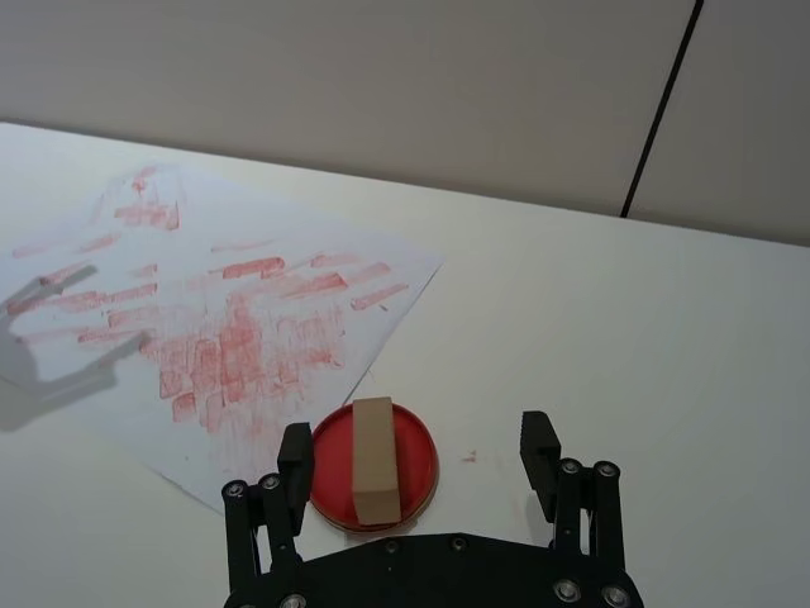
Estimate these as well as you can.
would the stamp at pixel 372,459 be more than 36 mm across
Write 1 for yes and 0 for no. 0
What would the stamp at pixel 372,459 measure tip to tip, in millimetres? A rough figure will do. Just the number. 53
